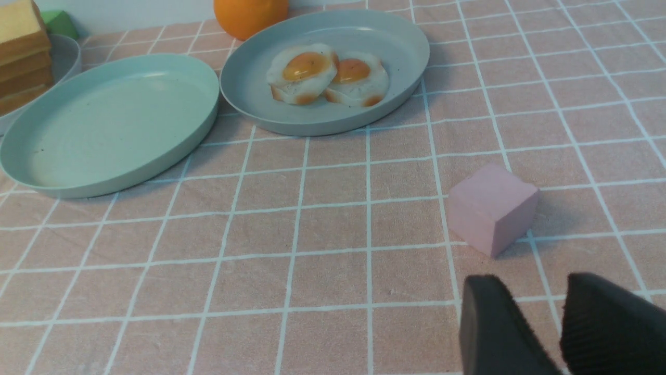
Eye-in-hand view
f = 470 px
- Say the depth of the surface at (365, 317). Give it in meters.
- 0.258 m
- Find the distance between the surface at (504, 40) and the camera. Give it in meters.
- 0.434 m
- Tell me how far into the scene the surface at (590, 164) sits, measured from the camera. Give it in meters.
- 0.312 m
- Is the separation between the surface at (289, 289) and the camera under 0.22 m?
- No
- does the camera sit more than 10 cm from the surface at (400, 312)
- Yes
